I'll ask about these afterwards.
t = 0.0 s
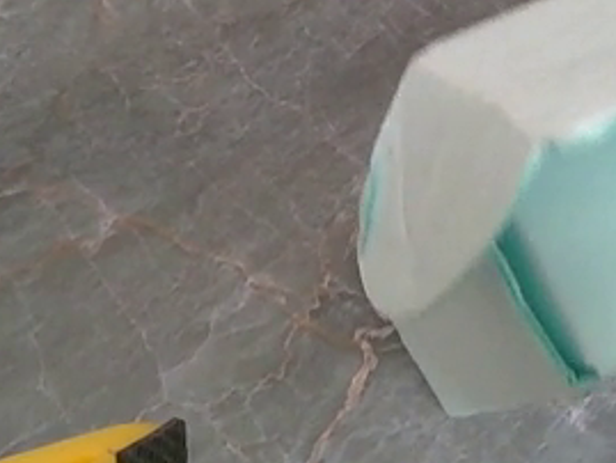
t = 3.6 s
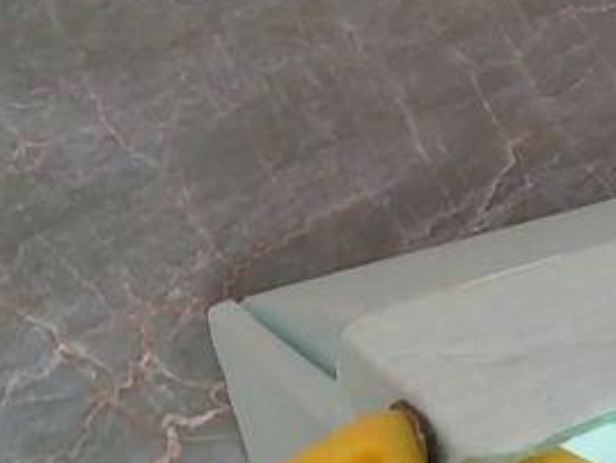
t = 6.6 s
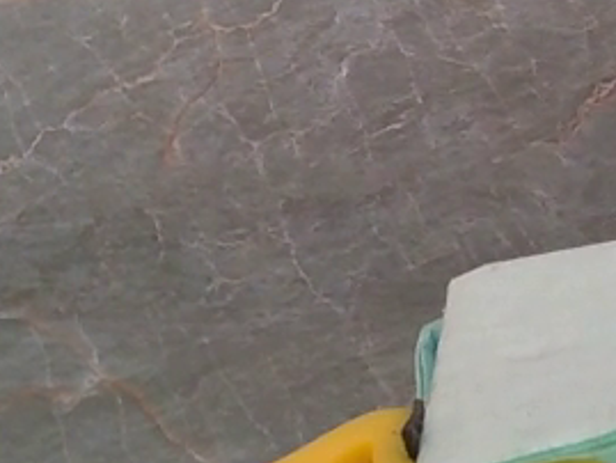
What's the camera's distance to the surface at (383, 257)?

207mm

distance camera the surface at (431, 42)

228mm

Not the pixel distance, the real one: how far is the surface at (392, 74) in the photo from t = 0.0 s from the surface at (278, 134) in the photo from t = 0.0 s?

33mm

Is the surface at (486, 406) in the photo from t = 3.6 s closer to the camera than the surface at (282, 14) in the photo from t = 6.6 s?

yes

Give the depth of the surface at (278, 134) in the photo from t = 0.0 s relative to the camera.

224mm

